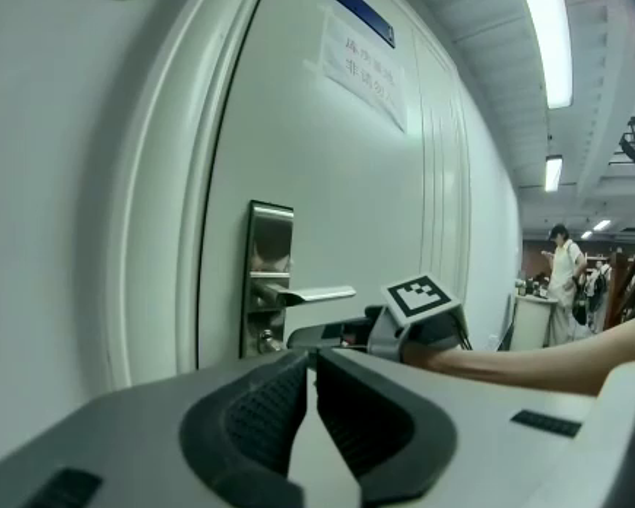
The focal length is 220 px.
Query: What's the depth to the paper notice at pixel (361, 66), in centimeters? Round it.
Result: 42 cm
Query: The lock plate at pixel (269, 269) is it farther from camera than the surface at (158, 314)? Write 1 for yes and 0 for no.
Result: 1
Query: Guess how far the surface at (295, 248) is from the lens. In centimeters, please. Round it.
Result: 35 cm
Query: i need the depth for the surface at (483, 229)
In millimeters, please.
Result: 1077 mm
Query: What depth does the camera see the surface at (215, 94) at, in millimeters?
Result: 245 mm
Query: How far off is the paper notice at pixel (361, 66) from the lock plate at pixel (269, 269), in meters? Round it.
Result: 0.51 m
